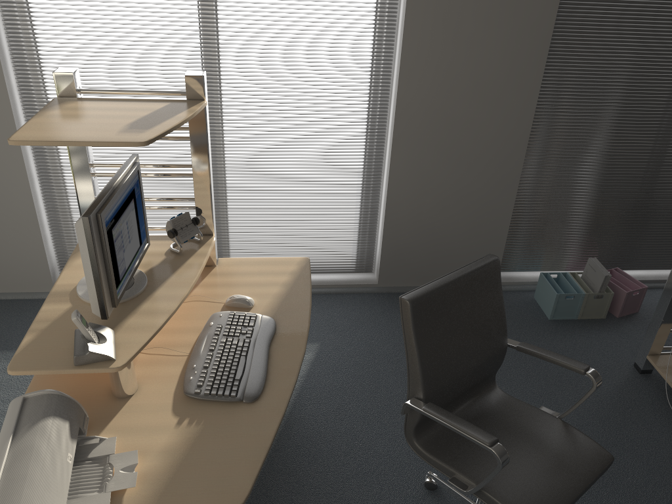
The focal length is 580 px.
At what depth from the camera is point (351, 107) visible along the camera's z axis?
10.6 feet

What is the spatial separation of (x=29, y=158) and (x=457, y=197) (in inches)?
96.2

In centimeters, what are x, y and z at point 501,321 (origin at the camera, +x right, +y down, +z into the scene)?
(62, 26, 218)

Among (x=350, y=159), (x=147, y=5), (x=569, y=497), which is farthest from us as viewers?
(x=350, y=159)

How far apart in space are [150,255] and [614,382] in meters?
2.48

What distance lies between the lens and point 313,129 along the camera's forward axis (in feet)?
10.8

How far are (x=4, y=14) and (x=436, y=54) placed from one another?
2.16 meters

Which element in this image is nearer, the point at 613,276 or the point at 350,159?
the point at 350,159

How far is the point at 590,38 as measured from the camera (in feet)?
10.4

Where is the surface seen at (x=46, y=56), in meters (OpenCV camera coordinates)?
(-1.52, -1.02, 3.05)

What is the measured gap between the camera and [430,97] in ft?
10.4

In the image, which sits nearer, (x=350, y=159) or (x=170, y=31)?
(x=170, y=31)

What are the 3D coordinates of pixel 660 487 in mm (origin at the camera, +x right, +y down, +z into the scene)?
(1425, 1036, 2556)

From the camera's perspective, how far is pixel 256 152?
3.32m

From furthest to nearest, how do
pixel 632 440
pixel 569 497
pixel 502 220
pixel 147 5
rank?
1. pixel 502 220
2. pixel 147 5
3. pixel 632 440
4. pixel 569 497

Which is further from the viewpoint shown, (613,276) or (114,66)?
(613,276)

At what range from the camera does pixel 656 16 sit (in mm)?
3142

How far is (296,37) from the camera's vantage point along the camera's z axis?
3.01m

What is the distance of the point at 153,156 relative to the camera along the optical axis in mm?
3257

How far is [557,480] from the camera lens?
1900 millimetres

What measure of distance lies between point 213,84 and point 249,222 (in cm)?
83

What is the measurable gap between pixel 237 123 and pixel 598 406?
7.92ft

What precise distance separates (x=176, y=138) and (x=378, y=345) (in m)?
1.65
